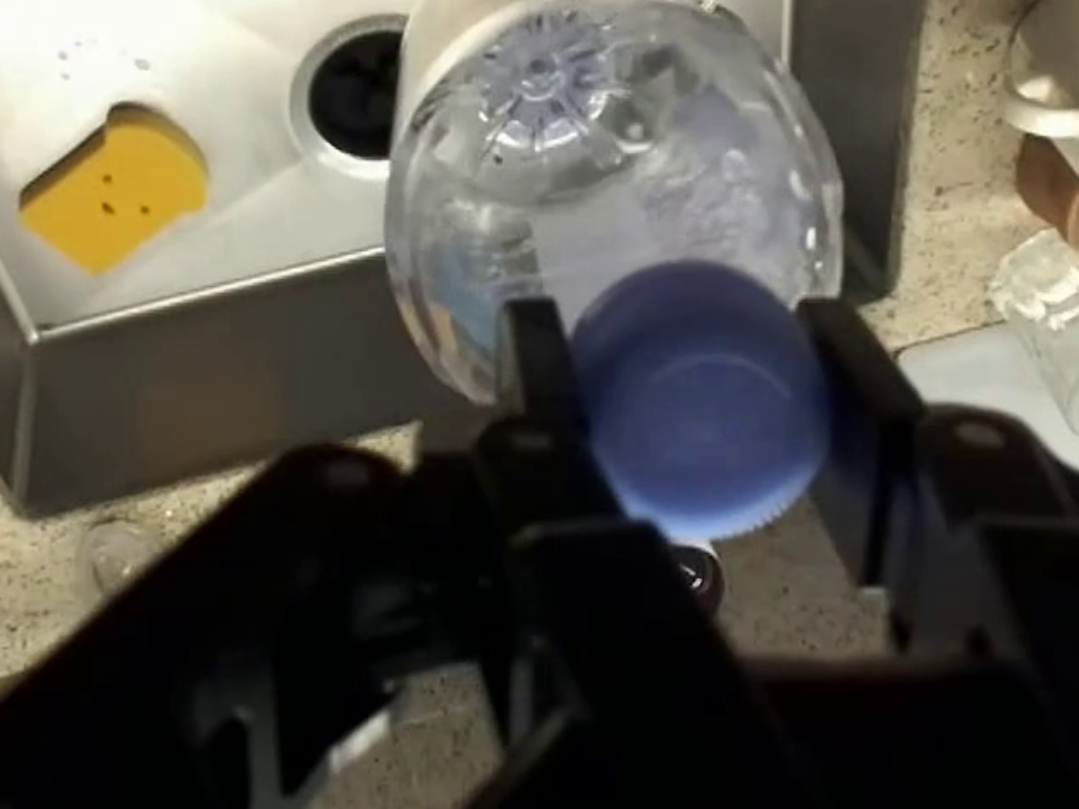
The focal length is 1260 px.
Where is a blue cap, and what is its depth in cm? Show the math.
Location: (699, 372)
Endpoints: (676, 263), (731, 534)
Size in the image = √((731 − 676)² + (534 − 263)²) = 277 px
Actual size ≈ 3.3 cm
Depth = focal length × actual size ÷ size in the image = 1260 × 3.3 ÷ 277 = 15.0 cm
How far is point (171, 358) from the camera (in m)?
0.76
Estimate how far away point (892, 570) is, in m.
0.14
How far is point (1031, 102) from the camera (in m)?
0.65
